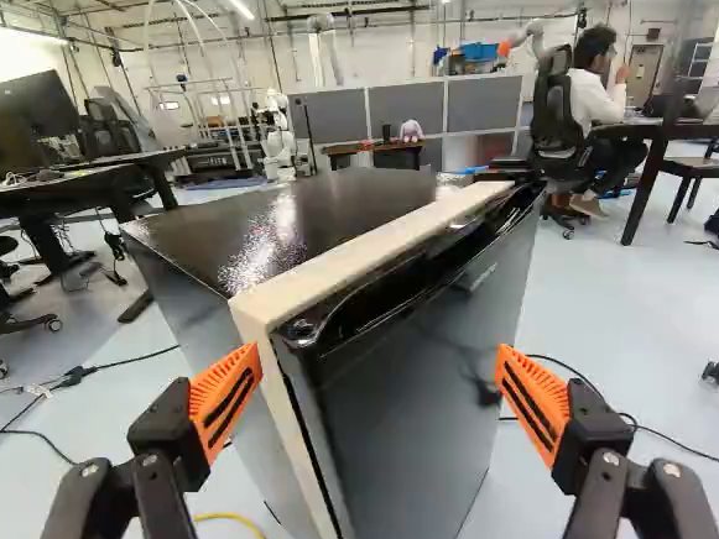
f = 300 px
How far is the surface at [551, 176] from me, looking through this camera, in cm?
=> 220.7 cm
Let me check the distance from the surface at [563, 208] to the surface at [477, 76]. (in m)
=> 1.776 m
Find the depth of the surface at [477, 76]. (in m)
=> 3.173 m
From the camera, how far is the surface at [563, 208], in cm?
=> 243.2 cm
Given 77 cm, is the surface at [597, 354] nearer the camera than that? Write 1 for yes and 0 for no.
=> 0
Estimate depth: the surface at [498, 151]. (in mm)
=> 3591 mm
